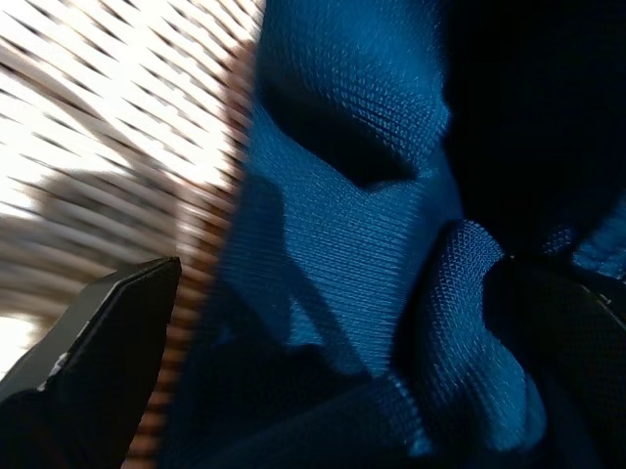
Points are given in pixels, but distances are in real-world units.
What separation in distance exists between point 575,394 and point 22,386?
0.336ft

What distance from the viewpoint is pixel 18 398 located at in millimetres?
54

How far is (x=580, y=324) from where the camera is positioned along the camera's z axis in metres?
0.079

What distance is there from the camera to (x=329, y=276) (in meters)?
0.111

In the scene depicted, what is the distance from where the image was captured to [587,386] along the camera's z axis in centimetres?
7.8

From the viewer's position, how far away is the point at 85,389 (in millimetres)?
64

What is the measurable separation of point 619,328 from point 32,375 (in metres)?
0.101

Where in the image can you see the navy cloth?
(362, 226)

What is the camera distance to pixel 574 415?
0.081 meters

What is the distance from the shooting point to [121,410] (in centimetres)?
7.5

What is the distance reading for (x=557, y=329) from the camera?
8.5 centimetres

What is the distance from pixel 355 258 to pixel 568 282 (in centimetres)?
5.2

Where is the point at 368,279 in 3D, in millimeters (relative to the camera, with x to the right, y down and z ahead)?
(17, 14, 110)

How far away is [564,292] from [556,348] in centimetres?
1.3

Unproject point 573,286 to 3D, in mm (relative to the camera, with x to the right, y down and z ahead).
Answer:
(56, 12, 81)
